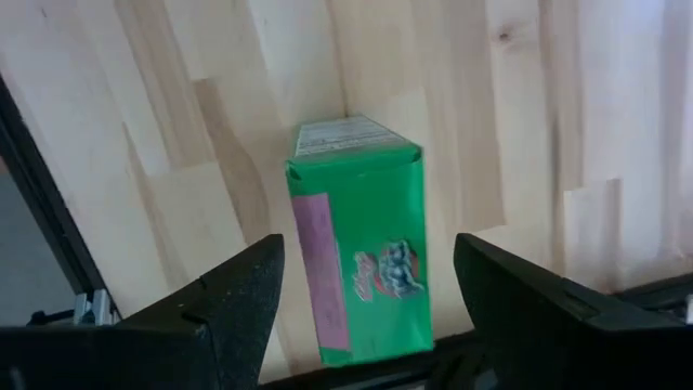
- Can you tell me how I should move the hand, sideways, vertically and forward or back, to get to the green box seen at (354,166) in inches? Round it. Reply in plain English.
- To get to the green box: 0 in to the left, 1 in up and 0 in back.
